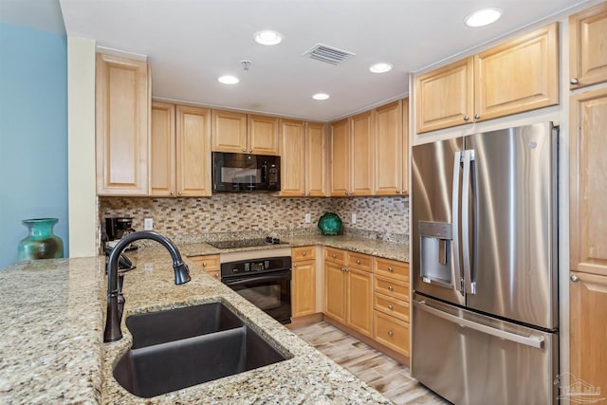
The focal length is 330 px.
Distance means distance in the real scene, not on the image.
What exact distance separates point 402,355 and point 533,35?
233cm

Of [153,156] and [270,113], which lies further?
[270,113]

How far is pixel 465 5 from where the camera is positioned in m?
1.59

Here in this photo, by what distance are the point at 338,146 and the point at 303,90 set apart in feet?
3.66

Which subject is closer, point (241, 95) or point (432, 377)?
point (432, 377)

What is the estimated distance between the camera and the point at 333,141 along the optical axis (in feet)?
12.8

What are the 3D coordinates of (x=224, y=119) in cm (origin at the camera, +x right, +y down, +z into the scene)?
(-81, -86, 336)

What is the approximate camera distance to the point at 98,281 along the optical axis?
4.18ft

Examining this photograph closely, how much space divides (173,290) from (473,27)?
2083mm

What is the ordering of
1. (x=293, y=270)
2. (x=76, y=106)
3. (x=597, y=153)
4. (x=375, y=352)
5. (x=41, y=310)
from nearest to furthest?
(x=41, y=310) → (x=597, y=153) → (x=76, y=106) → (x=375, y=352) → (x=293, y=270)

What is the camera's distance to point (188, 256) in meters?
2.80

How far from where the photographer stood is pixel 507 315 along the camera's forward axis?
1771mm

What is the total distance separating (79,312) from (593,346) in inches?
81.7

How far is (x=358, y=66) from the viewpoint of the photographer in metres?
2.33

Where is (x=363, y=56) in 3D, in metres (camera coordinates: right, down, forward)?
(0.40, -0.96, 2.15)

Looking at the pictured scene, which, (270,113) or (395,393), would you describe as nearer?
(395,393)

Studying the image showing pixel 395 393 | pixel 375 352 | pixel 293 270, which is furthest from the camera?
pixel 293 270

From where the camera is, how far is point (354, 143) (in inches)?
140

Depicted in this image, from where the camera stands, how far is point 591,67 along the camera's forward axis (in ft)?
4.99

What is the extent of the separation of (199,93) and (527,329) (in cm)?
290

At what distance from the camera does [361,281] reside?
9.96ft

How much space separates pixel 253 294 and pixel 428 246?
174 cm

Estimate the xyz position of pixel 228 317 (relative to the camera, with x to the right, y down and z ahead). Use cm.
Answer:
(-33, 50, 142)
